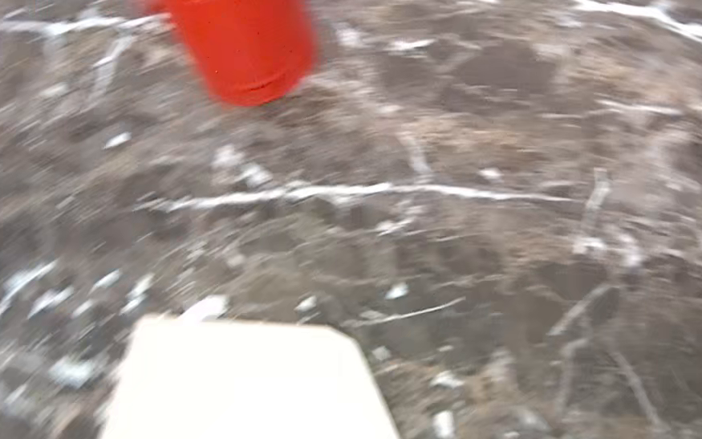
Of the two, the point at (96, 186) and the point at (480, 355), which is closest to the camera?

point at (480, 355)

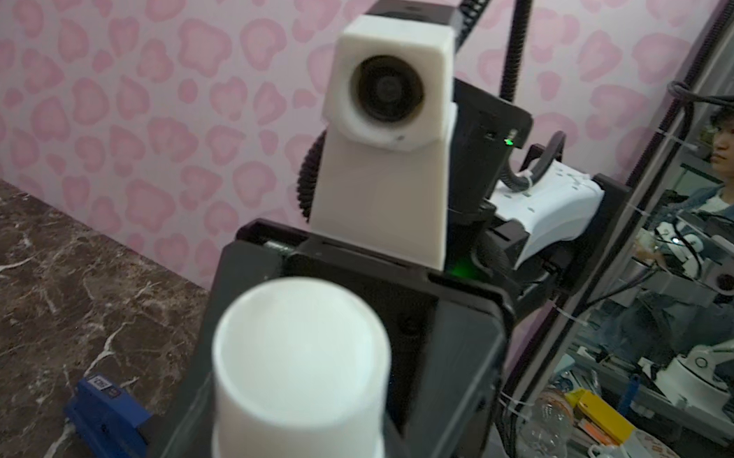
Of the two, the point at (661, 10) and the point at (554, 440), which is closest to the camera?

point at (661, 10)

